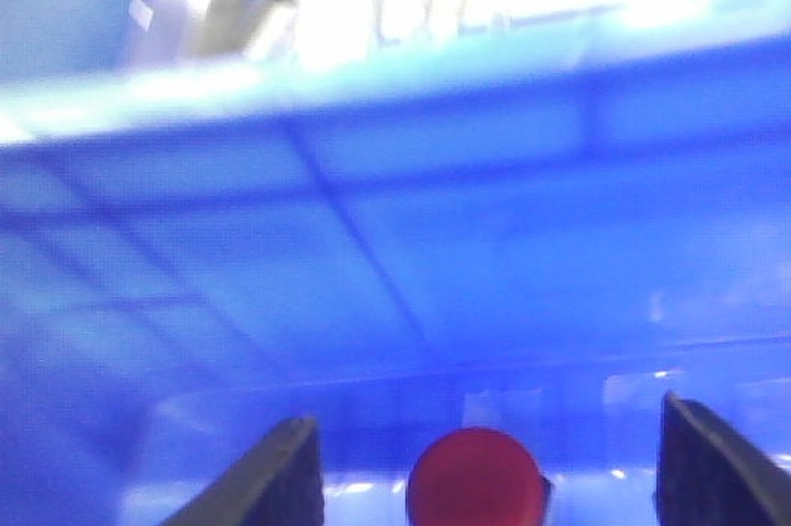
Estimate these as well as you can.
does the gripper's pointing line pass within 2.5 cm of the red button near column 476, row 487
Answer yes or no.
No
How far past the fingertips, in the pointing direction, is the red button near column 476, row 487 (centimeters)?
7.0 cm
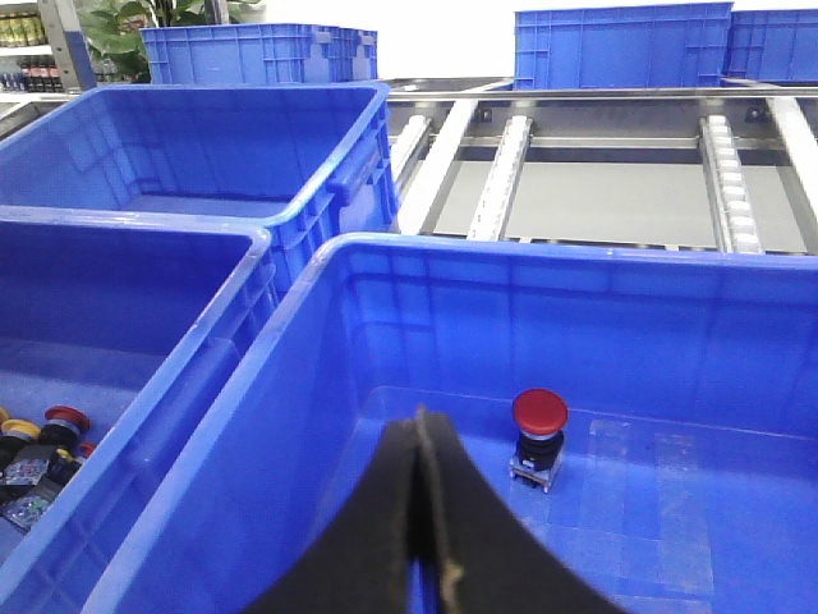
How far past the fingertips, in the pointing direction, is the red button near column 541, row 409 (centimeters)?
29.0 cm
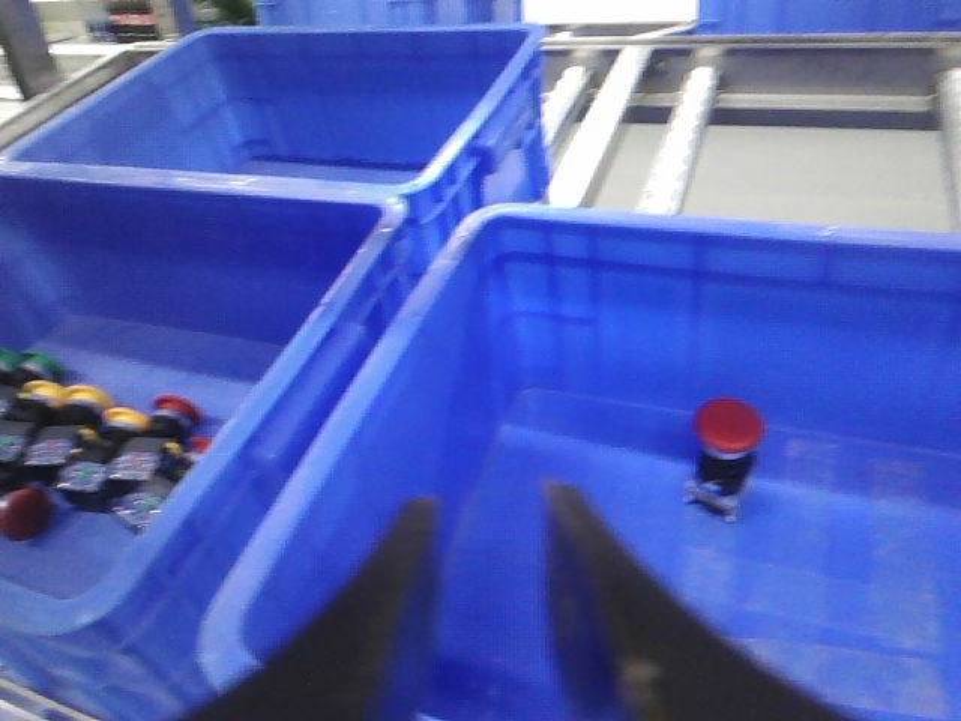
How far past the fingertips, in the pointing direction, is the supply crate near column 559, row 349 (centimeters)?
40.1 cm
